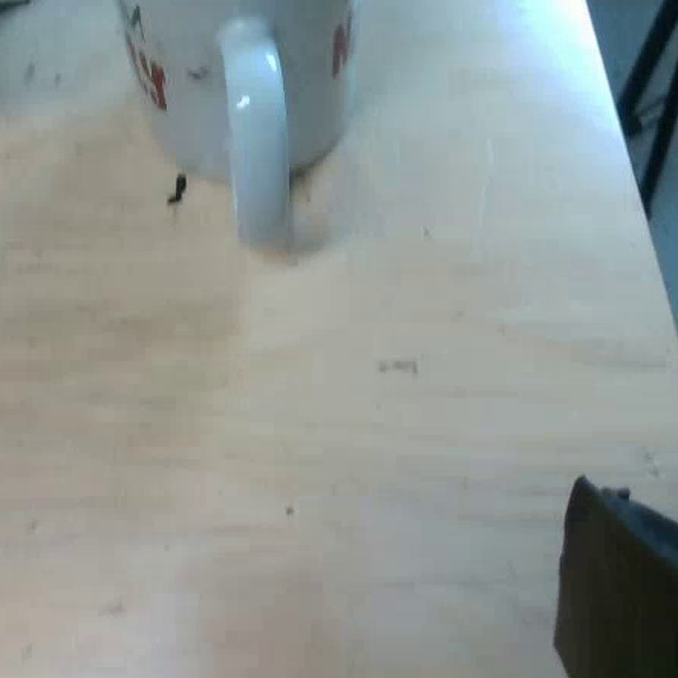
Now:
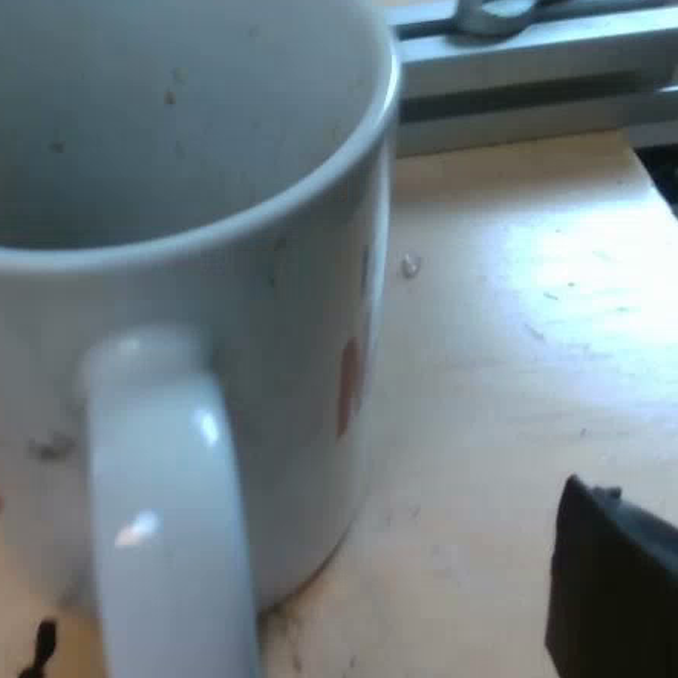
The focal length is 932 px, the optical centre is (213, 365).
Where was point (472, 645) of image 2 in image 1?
[396, 191]
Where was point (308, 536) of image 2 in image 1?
[317, 133]
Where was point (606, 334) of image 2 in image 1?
[509, 24]
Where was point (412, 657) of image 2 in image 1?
[365, 197]
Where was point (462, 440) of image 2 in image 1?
[412, 86]
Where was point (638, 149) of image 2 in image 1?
out of view
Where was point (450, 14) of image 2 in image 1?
out of view
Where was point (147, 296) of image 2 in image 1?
[248, 3]
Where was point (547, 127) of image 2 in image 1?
out of view
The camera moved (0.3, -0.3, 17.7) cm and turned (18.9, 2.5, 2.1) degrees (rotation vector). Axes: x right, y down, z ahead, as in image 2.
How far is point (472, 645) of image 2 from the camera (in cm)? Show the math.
Same point in image 1: (396, 191)
Lens distortion: small
Corrected for the turn = (396, 191) rotated by (-18.9, -2.5, -2.1) degrees = (352, 496)
Disparity in y = 496 - 645 = -149 px
Pixels from centre = 496 - 365 = 131 px
Depth = (focal length * move down - pixels from centre * move ahead) / disparity = (932 * (-0.3) - 131 * 17.7) / (-149) = (-279.6 - 2318.7) / (-149) = -2598.3 / (-149) = 17.4 cm
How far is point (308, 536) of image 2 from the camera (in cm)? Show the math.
Same point in image 1: (317, 133)
Lens distortion: small
Corrected for the turn = (317, 133) rotated by (-18.9, -2.5, -2.1) degrees = (271, 443)
Disparity in y = 443 - 536 = -93 px
Pixels from centre = 443 - 365 = 78 px
Depth = (focal length * move down - pixels from centre * move ahead) / disparity = (932 * (-0.3) - 78 * 17.7) / (-93) = (-279.6 - 1380.6) / (-93) = -1660.2 / (-93) = 17.9 cm
